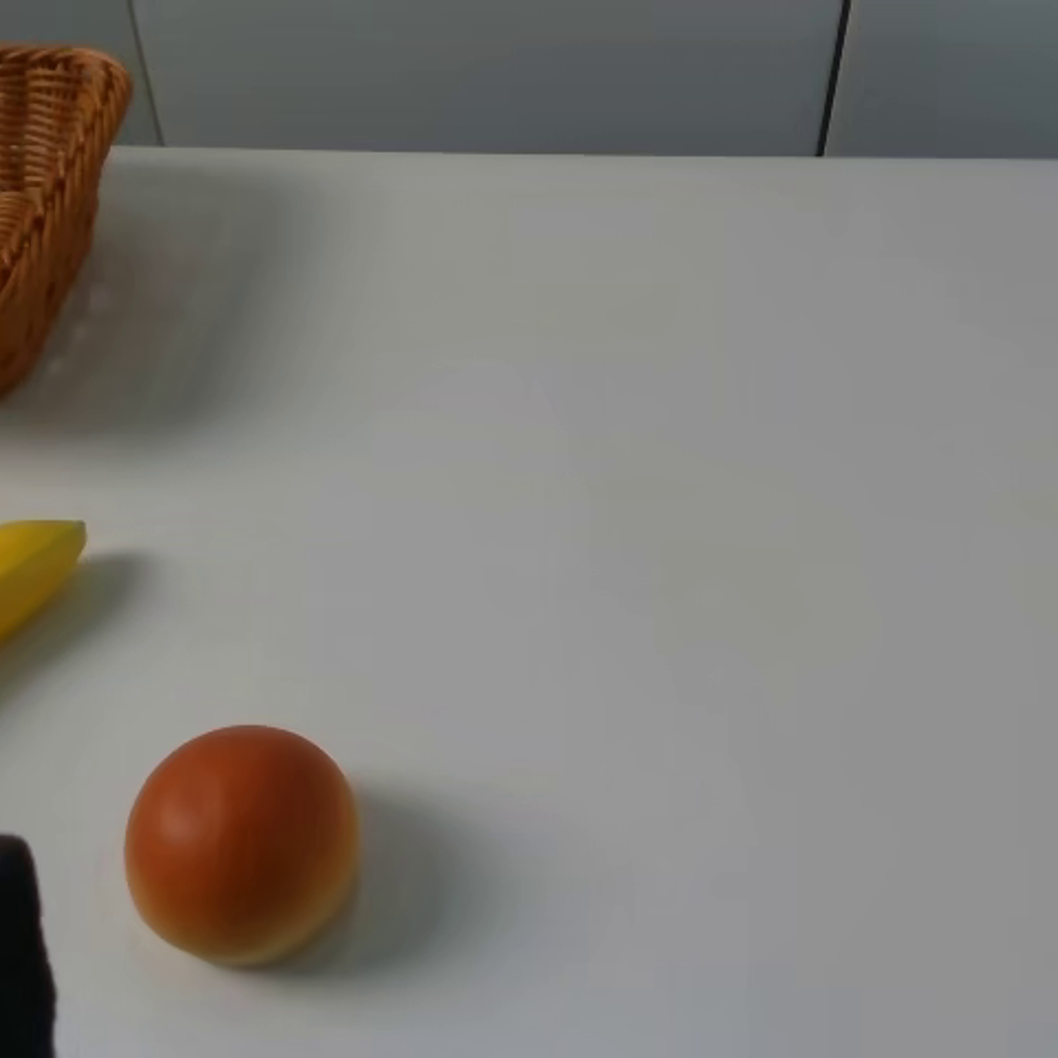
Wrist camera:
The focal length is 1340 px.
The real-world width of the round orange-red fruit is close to 6.1 cm.
